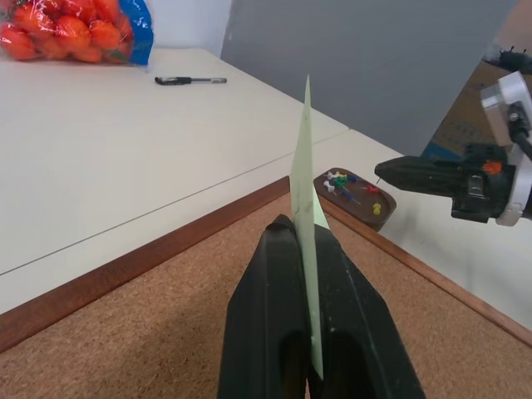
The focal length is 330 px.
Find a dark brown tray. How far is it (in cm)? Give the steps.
Position in the image: (361, 208)
Edges: (321, 174), (388, 216)
Span in the image = sqrt((388 - 321)^2 + (216 - 174)^2) = 79 px
Physical span ≈ 8.7 cm
Depth = focal length * physical span / span in the image = 330 * 8.7 / 79 = 36.3 cm
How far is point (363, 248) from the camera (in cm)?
28.1
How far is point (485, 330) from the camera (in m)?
0.241
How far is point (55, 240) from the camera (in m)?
0.207
